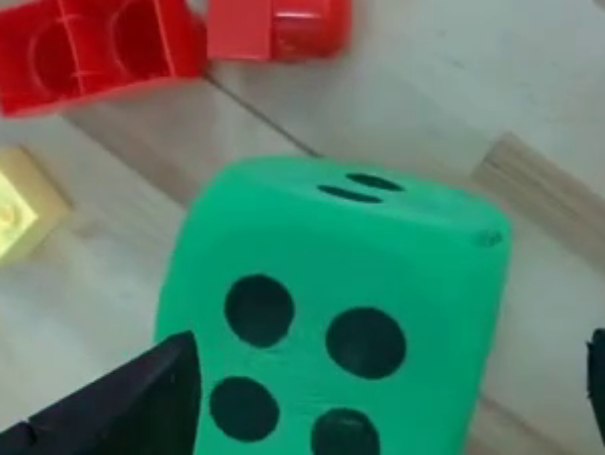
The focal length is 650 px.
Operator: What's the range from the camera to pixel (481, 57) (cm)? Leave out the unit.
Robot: 19.9
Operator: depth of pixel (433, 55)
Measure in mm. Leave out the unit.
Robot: 203
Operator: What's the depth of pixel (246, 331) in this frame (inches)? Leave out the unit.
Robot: 5.9
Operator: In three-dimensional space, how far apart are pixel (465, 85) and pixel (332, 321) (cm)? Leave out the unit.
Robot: 9.7
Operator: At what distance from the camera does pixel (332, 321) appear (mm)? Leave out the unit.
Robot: 144
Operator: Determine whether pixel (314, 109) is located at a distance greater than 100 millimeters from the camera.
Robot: Yes.
